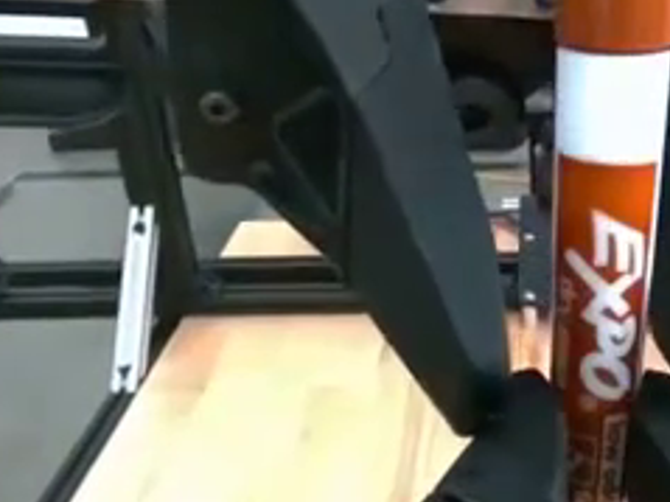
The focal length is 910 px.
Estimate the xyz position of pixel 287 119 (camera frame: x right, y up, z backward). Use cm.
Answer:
(-0.6, 1.8, -12.8)

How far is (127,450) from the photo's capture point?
2.233ft

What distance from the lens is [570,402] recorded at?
93 millimetres

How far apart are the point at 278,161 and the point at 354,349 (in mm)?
629

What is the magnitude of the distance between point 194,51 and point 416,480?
51.6cm

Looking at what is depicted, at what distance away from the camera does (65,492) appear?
0.651 m

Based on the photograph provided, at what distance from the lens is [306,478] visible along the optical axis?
24.67 inches

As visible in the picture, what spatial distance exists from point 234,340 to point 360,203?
2.293 feet

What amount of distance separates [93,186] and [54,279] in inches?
97.47

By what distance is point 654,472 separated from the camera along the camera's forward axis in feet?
0.256

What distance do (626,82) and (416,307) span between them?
0.105 feet

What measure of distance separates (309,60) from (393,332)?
0.035 meters

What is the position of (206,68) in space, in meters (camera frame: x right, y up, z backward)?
(-0.017, 0.025, -0.129)

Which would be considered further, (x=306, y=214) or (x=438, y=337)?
(x=306, y=214)

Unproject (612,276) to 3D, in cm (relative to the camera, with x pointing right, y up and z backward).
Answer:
(2.7, -0.2, -8.4)

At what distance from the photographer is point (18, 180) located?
323.9 centimetres

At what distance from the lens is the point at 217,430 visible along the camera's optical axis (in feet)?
2.248

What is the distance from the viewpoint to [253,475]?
2.094ft

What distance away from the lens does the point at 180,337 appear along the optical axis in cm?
80.7
